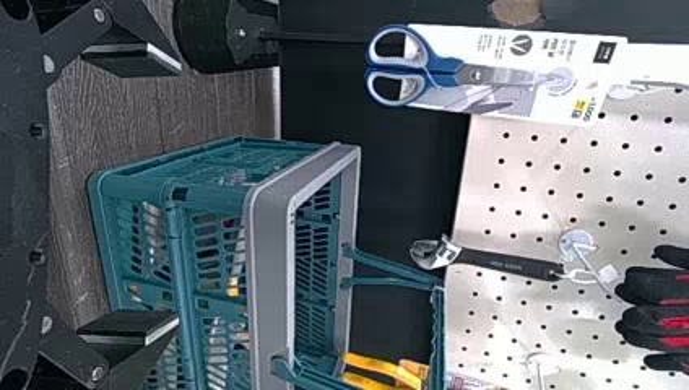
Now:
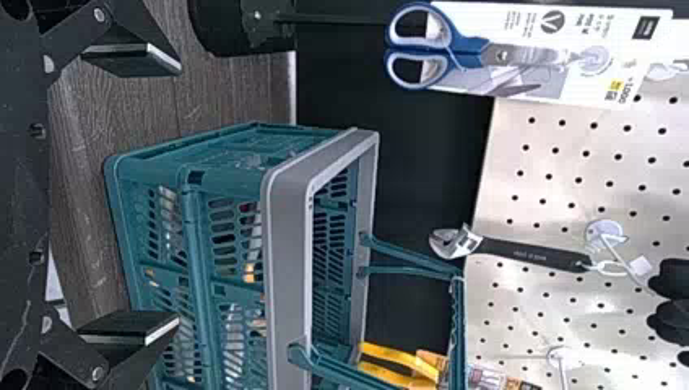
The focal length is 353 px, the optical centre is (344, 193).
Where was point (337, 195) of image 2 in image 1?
[320, 208]
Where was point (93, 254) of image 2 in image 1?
[75, 270]
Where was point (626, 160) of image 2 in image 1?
[594, 173]
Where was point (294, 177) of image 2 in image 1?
[277, 194]
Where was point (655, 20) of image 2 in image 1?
[613, 45]
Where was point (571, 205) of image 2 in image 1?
[544, 216]
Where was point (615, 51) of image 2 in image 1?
[578, 73]
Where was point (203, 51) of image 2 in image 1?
[188, 68]
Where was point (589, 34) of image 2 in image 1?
[554, 57]
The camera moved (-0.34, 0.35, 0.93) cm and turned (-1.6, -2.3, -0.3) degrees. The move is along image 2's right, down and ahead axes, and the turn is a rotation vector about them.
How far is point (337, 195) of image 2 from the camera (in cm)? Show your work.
Match in image 1: (320, 208)
Lens distortion: small
With the camera's turn undone = (320, 208) rotated by (1.6, 2.3, 0.3) degrees = (334, 198)
Disparity in x = 334 - 337 = -3 px, too small to triangulate
Estimated depth ≈ 41.9 cm
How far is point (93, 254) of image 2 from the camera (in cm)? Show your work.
Match in image 1: (75, 270)
Lens distortion: small
With the camera's turn undone = (75, 270) rotated by (1.6, 2.3, 0.3) degrees = (98, 256)
Disparity in x = 98 - 93 = 5 px, too small to triangulate
Estimated depth ≈ 24.7 cm
